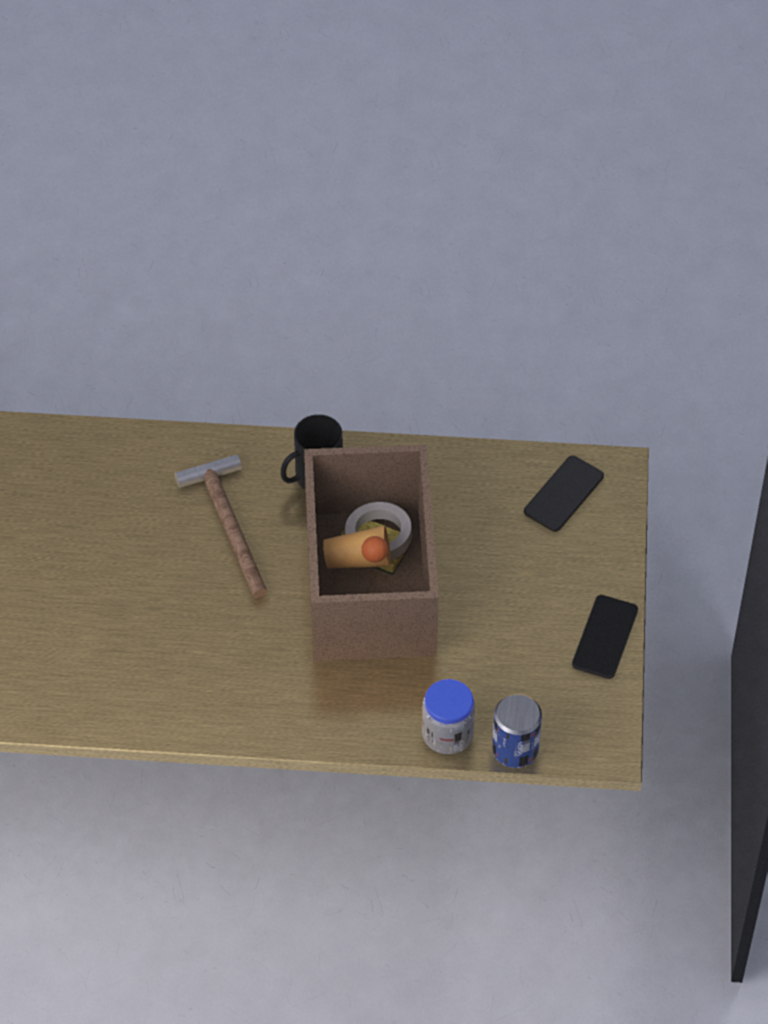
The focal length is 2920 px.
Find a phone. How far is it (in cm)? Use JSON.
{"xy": [563, 493], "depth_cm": 489.6}
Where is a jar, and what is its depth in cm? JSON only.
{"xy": [448, 716], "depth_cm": 452.9}
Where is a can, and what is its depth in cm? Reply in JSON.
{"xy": [516, 730], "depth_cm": 450.9}
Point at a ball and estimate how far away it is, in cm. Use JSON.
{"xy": [374, 549], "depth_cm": 465.5}
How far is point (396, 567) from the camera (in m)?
4.808
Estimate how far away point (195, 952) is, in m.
5.132
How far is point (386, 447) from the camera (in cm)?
474.9
